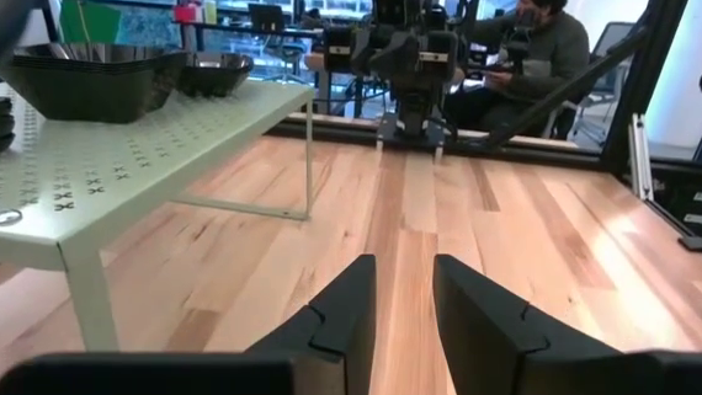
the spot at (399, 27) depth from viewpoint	0.539 metres
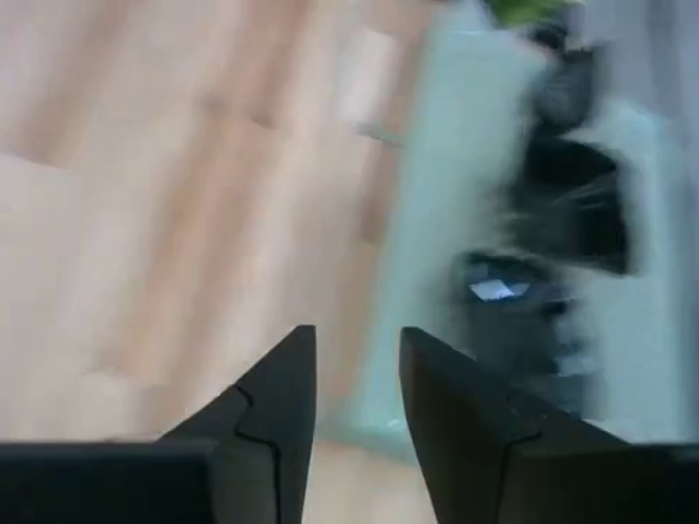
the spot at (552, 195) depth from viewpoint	0.345 metres
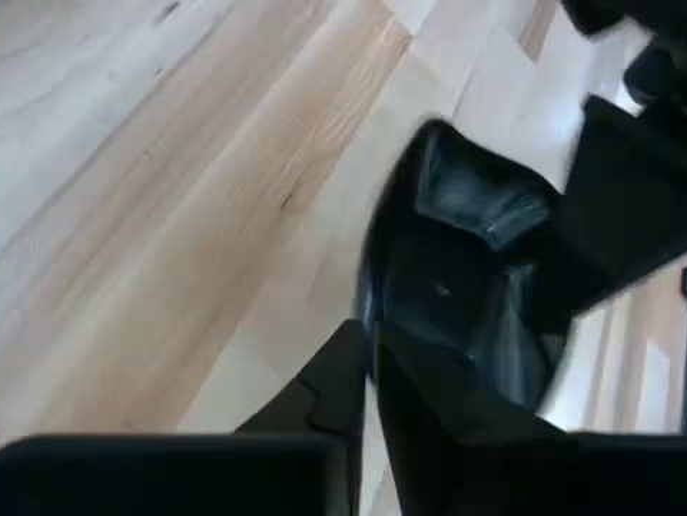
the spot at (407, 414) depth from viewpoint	0.079 metres
